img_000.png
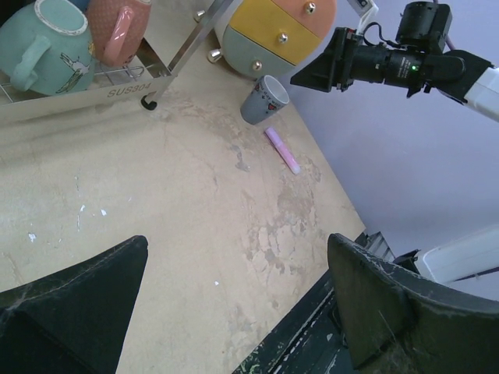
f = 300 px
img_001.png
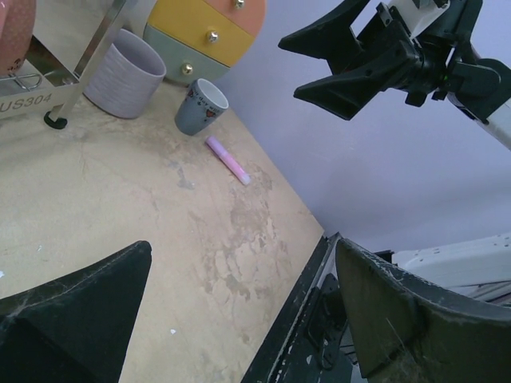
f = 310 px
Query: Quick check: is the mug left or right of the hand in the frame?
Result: Left.
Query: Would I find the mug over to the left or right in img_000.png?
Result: Left.
